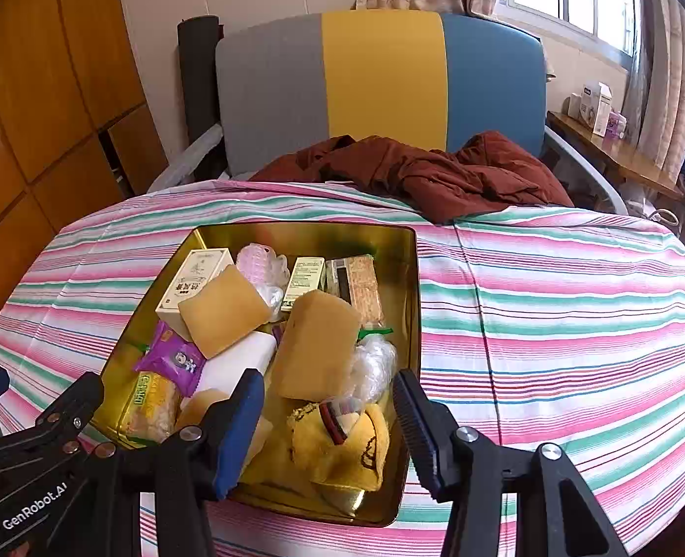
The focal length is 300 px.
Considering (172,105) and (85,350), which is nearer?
(85,350)

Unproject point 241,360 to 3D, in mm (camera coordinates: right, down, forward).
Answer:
(-88, 71, 247)

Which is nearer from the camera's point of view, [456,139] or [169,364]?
[169,364]

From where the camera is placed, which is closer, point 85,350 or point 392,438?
point 392,438

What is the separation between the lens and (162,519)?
1.53 inches

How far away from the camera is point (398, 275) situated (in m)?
0.340

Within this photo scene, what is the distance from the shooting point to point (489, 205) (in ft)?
1.350

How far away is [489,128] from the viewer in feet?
2.676

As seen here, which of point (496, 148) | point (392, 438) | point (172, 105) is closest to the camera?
point (392, 438)

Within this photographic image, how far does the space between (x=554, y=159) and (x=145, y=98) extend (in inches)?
75.20

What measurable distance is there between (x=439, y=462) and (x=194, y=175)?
51.68 inches

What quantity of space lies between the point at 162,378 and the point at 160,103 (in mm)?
1417

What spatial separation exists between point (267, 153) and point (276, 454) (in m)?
0.957

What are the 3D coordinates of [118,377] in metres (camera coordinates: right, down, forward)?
(-0.222, 0.096, 0.228)

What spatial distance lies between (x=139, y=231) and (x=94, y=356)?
276 mm

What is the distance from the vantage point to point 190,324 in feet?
0.752

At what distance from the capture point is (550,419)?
20.6 cm

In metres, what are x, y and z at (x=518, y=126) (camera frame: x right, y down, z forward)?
(0.591, -0.512, 0.793)

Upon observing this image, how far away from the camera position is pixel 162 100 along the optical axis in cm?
104.9

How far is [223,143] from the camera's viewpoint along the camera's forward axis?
3.115 ft

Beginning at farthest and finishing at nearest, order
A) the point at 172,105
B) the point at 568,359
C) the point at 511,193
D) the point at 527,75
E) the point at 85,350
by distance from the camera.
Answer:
the point at 172,105, the point at 527,75, the point at 511,193, the point at 85,350, the point at 568,359

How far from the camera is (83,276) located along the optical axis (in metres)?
0.405

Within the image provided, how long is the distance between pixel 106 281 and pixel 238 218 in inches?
9.94
